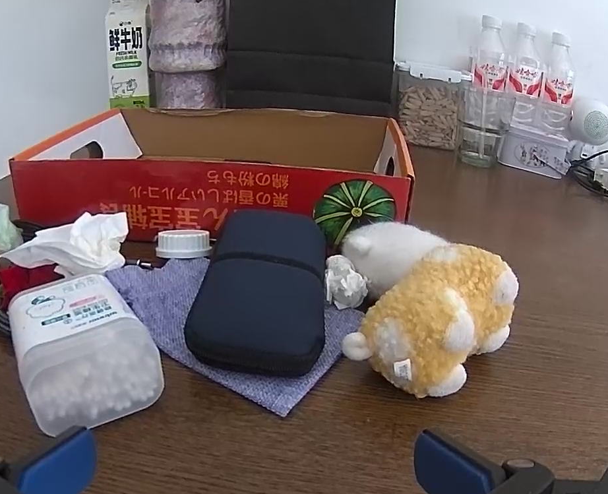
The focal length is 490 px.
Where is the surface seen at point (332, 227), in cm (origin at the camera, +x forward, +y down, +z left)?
(35.8, -1.5, -2.1)

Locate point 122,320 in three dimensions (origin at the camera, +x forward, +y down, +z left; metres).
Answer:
(0.214, 0.033, 0.084)

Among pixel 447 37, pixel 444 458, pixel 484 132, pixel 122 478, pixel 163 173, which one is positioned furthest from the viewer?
pixel 447 37

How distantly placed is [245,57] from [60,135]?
14.60 inches

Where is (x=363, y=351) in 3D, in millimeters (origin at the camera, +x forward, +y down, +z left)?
(239, 51, -30)

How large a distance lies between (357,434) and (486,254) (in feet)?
0.41

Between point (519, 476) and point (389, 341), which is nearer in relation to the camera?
point (519, 476)

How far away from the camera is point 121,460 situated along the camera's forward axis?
19.2 cm

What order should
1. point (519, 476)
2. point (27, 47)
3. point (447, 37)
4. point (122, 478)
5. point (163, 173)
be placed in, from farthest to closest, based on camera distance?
point (27, 47), point (447, 37), point (163, 173), point (122, 478), point (519, 476)

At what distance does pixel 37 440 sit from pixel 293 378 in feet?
0.44

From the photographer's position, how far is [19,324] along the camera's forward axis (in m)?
0.21

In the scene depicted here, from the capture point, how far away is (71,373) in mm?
191

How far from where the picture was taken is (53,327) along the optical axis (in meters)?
0.21

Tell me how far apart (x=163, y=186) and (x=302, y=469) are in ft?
0.78

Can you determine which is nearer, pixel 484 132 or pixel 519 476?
pixel 519 476

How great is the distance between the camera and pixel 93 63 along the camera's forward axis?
87.4 cm

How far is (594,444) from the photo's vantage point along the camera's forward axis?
214 mm

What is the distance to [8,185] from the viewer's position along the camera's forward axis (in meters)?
0.52

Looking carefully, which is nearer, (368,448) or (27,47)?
(368,448)

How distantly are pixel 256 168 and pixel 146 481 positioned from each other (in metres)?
0.22

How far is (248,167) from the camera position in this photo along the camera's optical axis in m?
0.34

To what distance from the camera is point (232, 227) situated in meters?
0.32

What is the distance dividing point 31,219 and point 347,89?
1.637 ft
